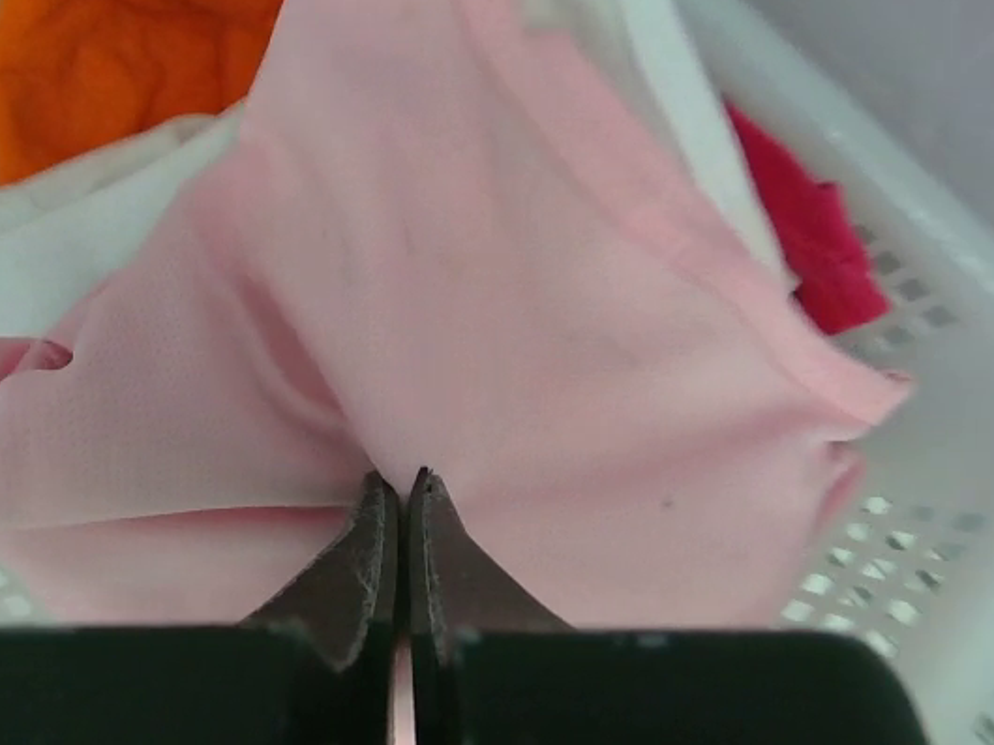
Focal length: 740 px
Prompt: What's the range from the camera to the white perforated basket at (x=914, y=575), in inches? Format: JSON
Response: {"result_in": 9.6}

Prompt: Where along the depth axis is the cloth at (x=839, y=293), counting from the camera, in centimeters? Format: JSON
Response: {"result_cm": 20.1}

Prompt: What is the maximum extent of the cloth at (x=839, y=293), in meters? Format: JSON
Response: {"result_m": 0.059}

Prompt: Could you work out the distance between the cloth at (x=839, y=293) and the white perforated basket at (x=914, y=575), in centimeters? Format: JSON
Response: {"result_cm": 11.1}

